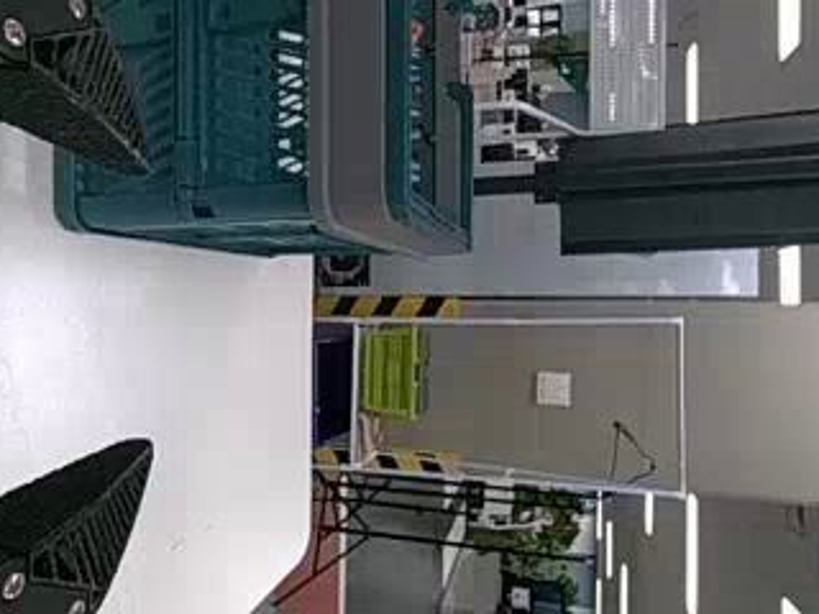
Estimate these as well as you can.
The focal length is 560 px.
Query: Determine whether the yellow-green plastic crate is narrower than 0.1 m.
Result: nope
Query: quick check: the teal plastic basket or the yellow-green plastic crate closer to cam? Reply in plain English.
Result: I'd say the teal plastic basket.
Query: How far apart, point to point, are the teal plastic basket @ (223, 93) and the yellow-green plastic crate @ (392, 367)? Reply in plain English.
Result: ~1.714 m
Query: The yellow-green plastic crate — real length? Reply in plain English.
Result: I'd guess 0.306 m.
